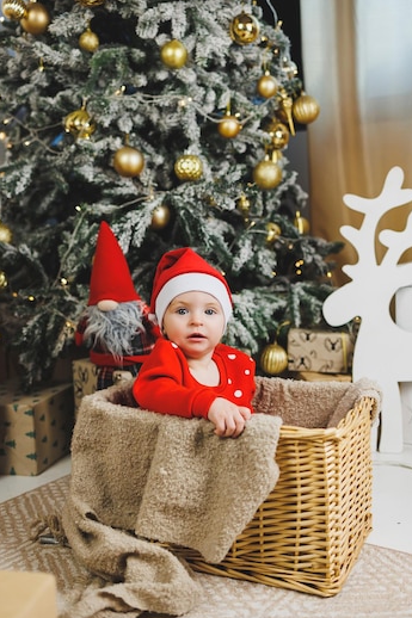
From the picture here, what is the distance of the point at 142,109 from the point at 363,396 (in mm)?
1022

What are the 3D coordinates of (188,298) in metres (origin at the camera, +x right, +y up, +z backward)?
(-0.04, 0.02, -1.40)

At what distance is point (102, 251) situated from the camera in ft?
5.55

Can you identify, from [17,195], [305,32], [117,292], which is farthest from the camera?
[305,32]

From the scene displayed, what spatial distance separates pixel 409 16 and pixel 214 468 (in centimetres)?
174

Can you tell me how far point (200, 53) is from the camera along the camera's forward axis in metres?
1.86

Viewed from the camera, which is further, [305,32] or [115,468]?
[305,32]

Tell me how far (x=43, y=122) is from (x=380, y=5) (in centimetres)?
116

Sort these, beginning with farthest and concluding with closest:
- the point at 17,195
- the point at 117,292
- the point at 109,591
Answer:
the point at 17,195 → the point at 117,292 → the point at 109,591

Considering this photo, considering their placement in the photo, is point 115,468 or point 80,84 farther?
point 80,84

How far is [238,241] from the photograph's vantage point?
6.53 feet

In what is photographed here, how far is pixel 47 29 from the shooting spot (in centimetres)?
200

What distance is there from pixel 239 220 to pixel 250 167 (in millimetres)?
160

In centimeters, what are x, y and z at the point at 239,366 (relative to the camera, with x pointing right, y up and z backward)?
(7, -12, -149)

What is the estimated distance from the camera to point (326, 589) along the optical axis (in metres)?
1.16

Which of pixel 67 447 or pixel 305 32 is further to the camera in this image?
pixel 305 32

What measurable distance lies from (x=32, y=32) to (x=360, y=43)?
107cm

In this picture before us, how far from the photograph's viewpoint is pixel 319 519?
3.81 ft

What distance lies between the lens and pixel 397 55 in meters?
2.30

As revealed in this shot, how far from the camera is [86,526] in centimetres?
123

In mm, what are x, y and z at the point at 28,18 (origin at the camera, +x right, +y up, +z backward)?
(-496, 811, -1958)

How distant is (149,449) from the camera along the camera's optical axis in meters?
1.21

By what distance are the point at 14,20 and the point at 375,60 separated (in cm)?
115
